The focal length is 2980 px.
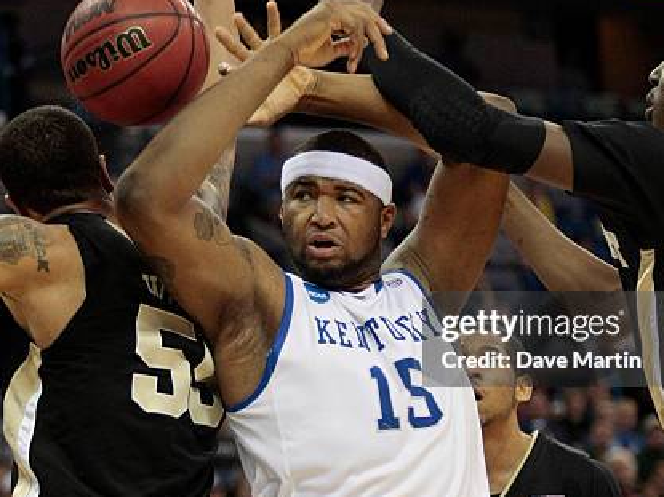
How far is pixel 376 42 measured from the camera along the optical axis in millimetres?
8101

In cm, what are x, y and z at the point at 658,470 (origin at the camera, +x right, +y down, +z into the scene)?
(246, 167, 2243)

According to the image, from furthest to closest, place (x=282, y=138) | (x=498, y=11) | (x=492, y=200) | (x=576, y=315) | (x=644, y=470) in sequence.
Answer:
1. (x=498, y=11)
2. (x=282, y=138)
3. (x=644, y=470)
4. (x=576, y=315)
5. (x=492, y=200)

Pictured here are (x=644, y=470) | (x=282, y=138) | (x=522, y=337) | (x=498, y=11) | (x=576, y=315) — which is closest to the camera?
(x=576, y=315)

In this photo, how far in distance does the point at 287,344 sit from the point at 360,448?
0.35m

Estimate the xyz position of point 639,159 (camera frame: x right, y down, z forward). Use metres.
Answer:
(0.78, -0.23, 7.57)

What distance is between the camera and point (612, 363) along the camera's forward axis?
17.3 metres

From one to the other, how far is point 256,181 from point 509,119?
2044 centimetres

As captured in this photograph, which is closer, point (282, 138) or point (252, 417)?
point (252, 417)

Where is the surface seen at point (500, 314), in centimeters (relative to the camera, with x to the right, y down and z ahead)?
(90, 35, 1597)

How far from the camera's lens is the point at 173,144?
761 cm

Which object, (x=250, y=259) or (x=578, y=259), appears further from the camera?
(x=578, y=259)

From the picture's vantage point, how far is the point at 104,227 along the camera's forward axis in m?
7.97

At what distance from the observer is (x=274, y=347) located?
8.07 metres

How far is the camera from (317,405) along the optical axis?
801 centimetres

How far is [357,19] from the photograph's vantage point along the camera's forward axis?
8.17 m

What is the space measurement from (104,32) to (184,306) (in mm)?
868

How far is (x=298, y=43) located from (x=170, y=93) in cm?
50

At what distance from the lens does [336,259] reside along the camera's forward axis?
855cm

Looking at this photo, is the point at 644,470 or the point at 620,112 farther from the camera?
the point at 620,112

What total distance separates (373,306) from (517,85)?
26834 mm

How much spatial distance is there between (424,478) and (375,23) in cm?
125

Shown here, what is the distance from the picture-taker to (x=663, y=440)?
76.4ft
